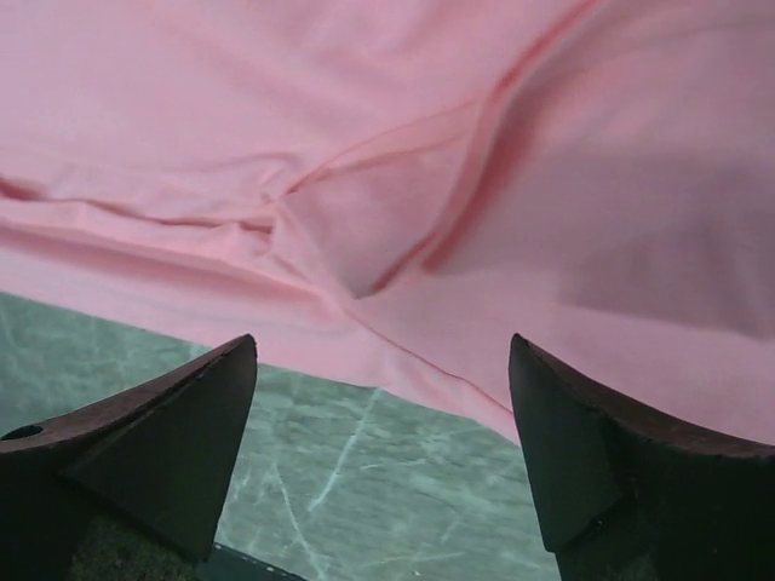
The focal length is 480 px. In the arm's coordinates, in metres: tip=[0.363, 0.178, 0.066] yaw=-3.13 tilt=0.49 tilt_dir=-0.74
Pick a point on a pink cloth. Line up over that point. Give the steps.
Pink cloth: at (380, 187)
Spot straight below the gripper: (432, 270)
Gap right in the image ≈ -0.021 m
Gap up in the image ≈ 0.032 m
Image right, in the arm's axes = (cos(yaw), sin(yaw)) = (cos(-3.13), sin(-3.13)) = (-1.000, -0.012)
Image up, in the arm's axes = (-sin(yaw), cos(yaw)) = (0.012, -1.000)
Move = gap right × image right + gap up × image up = -0.021 × (-1.000, -0.012) + 0.032 × (0.012, -1.000) = (0.021, -0.032) m
Target = tip + move = (0.363, 0.178) + (0.021, -0.032) = (0.384, 0.146) m
Distance to move = √(0.021² + (-0.032)²) = 0.038 m
Already lined up (within 0.02 m)? 0.038 ≥ 0.02, so no
